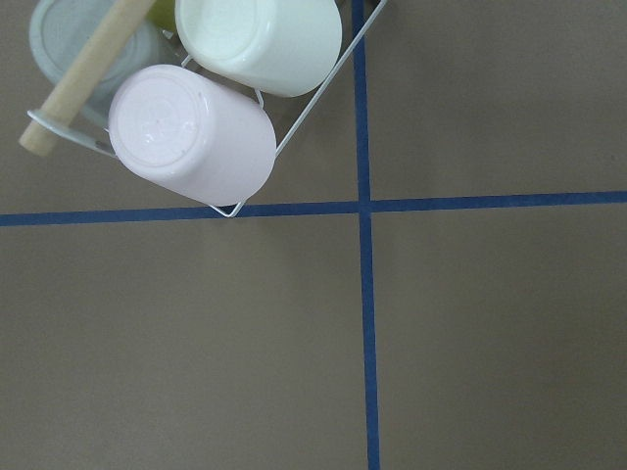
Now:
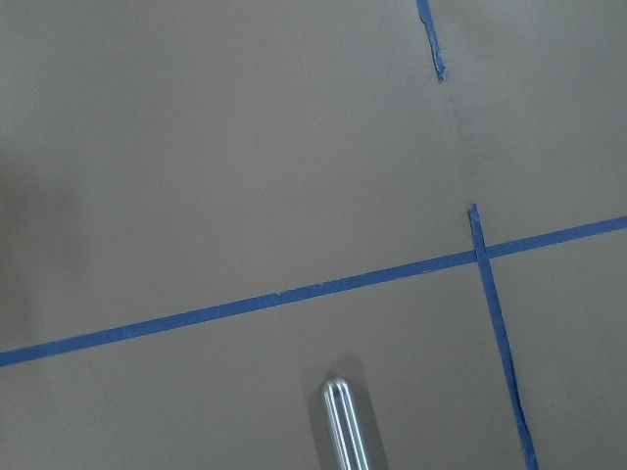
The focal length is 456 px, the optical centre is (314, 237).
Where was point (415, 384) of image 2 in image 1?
out of view
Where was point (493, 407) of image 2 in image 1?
out of view
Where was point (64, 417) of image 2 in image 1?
[445, 264]
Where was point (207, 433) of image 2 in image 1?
[565, 302]
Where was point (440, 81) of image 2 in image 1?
out of view
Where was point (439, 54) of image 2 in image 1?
out of view
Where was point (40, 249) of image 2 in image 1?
[445, 113]
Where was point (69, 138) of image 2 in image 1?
[483, 16]
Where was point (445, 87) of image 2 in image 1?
out of view
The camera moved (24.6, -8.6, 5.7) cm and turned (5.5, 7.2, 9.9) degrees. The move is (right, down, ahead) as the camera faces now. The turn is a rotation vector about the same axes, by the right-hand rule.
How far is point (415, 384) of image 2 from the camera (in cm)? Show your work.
Match in image 1: out of view, so can't triangulate
Estimated depth: about 35.2 cm
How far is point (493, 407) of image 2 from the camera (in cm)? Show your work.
Match in image 1: out of view, so can't triangulate
Estimated depth: about 35.6 cm
